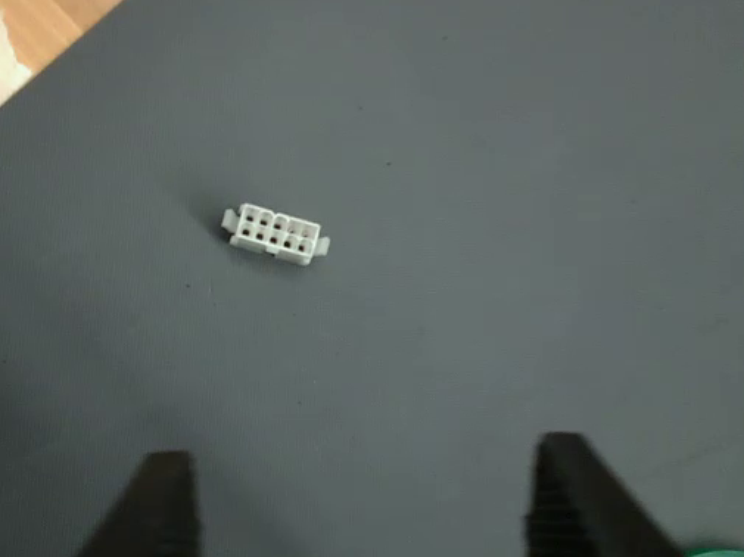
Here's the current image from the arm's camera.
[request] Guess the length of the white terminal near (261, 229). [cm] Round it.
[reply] Approximately 3 cm.
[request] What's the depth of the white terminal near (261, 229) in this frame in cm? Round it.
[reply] Approximately 26 cm.
